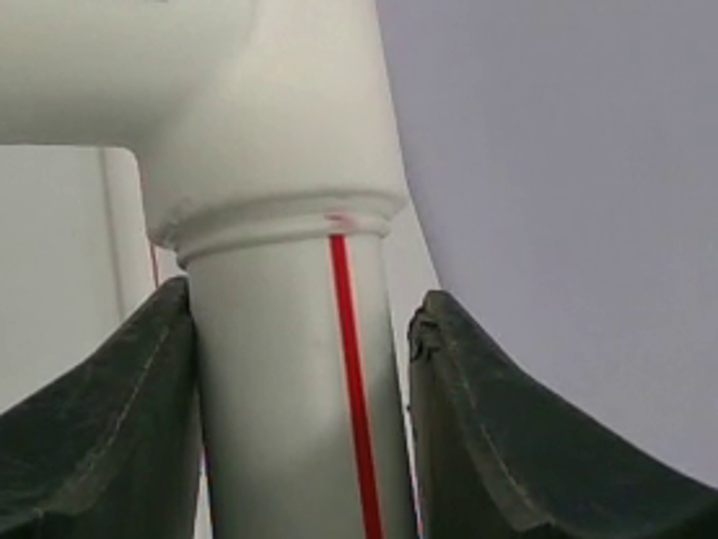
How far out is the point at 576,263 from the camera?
0.62m

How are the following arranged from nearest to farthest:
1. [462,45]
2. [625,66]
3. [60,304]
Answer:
[60,304], [625,66], [462,45]

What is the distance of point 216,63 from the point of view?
118mm

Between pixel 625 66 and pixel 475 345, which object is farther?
pixel 625 66

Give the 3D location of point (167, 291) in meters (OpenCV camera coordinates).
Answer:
(-0.026, 0.003, 0.137)

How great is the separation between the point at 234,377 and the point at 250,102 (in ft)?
0.11

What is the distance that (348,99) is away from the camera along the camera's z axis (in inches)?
4.82

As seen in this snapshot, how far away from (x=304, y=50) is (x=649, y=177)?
18.88 inches

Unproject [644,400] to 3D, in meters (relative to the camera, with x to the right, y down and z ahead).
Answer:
(0.167, 0.076, 0.611)

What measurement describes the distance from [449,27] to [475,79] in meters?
0.04

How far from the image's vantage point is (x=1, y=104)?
0.11 m

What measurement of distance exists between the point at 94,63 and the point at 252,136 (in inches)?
0.79

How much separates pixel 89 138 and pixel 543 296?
0.55 metres

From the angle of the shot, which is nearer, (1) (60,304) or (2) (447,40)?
(1) (60,304)

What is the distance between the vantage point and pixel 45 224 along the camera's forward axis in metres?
0.52

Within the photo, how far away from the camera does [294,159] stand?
0.12m

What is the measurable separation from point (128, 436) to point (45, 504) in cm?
2.0

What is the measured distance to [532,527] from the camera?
0.211 feet

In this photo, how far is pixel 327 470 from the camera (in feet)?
0.40

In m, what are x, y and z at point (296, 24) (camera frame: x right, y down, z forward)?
(-0.008, -0.030, 0.120)

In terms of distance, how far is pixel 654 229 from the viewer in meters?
0.58

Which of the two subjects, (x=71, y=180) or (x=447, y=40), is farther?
(x=447, y=40)

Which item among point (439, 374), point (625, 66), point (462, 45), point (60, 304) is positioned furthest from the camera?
point (462, 45)
